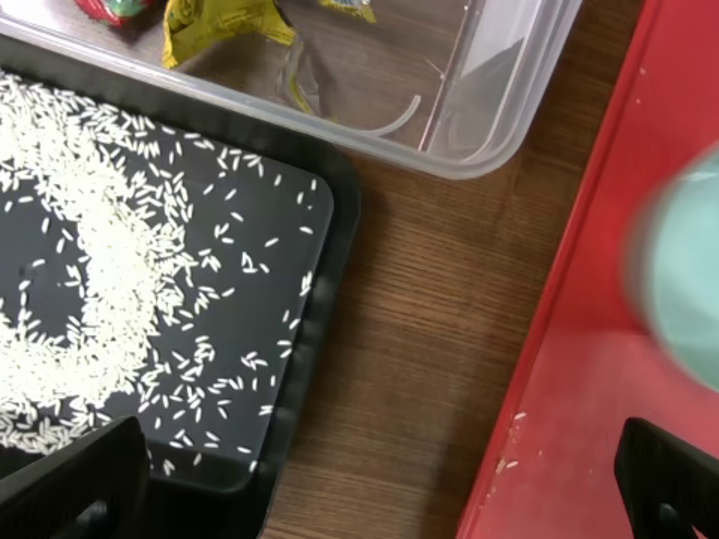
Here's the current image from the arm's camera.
Prompt: Verify: the point at x=581, y=514 has smaller depth from the camera than the point at x=683, y=449.
Response: nope

Prompt: So how far is the point at x=5, y=226 from the point at x=581, y=514? Measure in cm. Round it. Leave out the unit.
Response: 32

Prompt: What's the distance to the point at x=5, y=226 from the camera position? Measure in cm. Round it. Leave out the unit.
Response: 22

Prompt: What is the depth value of the point at x=667, y=211? Measure in cm. Round it. Leave out the unit.
Response: 24

Prompt: Tell me how far it is between the point at x=667, y=211 and the point at x=297, y=316. Measure in cm. Round it. Leave out the unit.
Response: 19

Prompt: Depth reading at the point at x=26, y=202? Measure in cm. Round it. Leave out the unit.
Response: 22

Prompt: Tell me the distance from the viewpoint to the point at x=286, y=261. Measure in cm. Round it. Leave out the unit.
Response: 23

Prompt: what is distance of the point at x=297, y=316 to the camera
Measure in cm. Round it. Leave out the unit.
Response: 24

